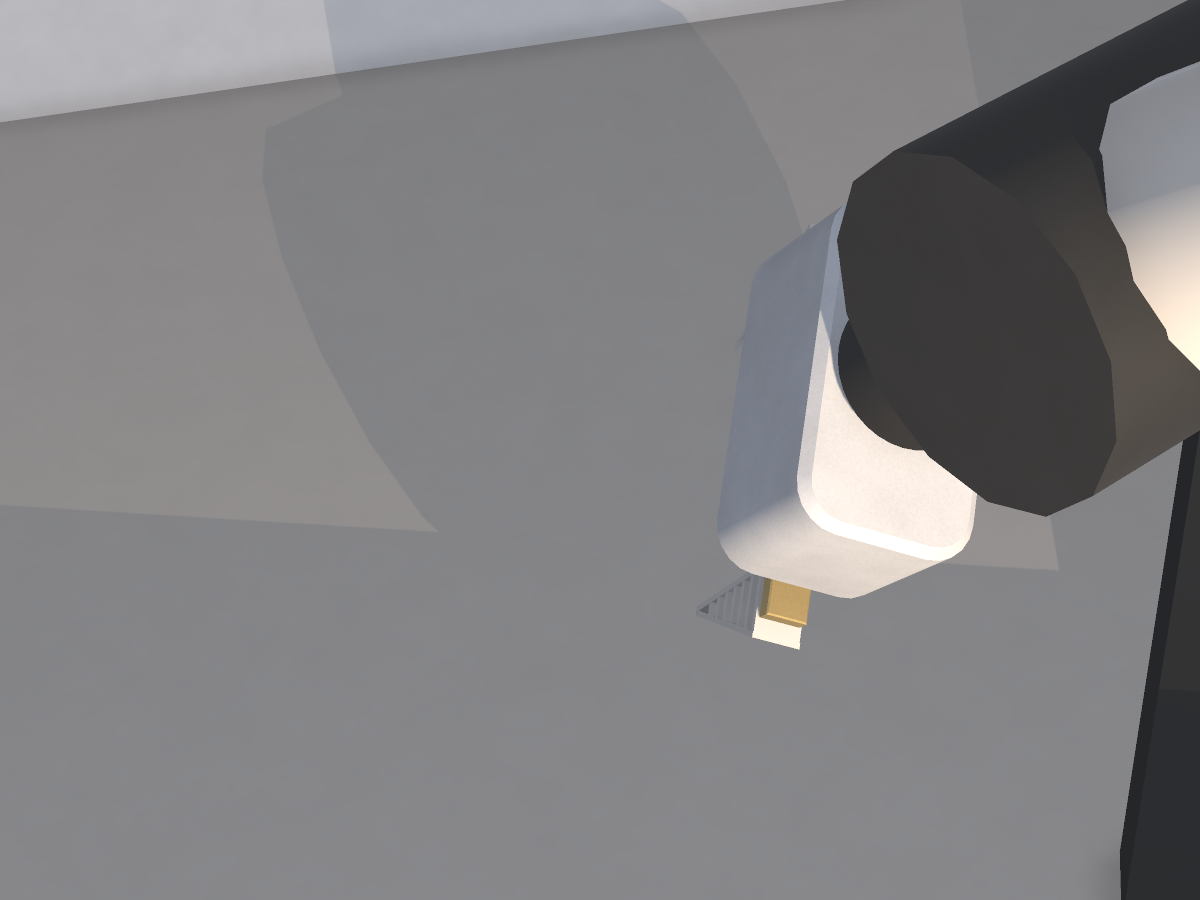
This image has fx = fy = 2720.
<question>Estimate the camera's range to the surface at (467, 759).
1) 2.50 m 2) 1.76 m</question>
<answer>1) 2.50 m</answer>
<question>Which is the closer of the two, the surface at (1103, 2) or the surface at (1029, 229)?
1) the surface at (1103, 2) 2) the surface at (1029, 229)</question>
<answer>2) the surface at (1029, 229)</answer>
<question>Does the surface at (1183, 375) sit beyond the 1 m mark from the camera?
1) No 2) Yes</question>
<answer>1) No</answer>
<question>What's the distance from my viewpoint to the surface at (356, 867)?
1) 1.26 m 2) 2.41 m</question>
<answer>2) 2.41 m</answer>
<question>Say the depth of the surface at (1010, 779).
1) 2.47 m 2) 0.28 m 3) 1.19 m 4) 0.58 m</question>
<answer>1) 2.47 m</answer>
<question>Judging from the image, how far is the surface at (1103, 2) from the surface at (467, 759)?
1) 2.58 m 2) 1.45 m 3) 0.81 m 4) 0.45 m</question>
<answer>2) 1.45 m</answer>
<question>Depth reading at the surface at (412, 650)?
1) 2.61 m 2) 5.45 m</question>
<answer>1) 2.61 m</answer>
